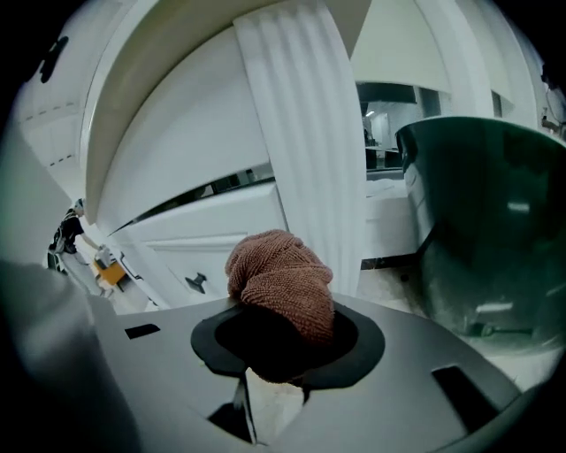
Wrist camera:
Operator: How far is the drawer knob seen at (197, 281) from where the picture was taken (centimetres)? Use a full sentence.
Robot: The z-distance from the camera to the drawer knob seen at (197, 281) is 15.4 cm.
Operator: How far is the spot at pixel (230, 308) from where the picture was taken (centimetres)? Use a full sentence.
Robot: The z-distance from the camera to the spot at pixel (230, 308) is 6.9 cm.
Operator: How far is the sink cabinet seen at (221, 232) from where the picture was taken (centimetres)? Use a full sentence.
Robot: The z-distance from the camera to the sink cabinet seen at (221, 232) is 10.6 cm.
Operator: How far is the spot at pixel (168, 284) from where the picture was taken (centimetres)? Use a full sentence.
Robot: The z-distance from the camera to the spot at pixel (168, 284) is 23.2 cm.
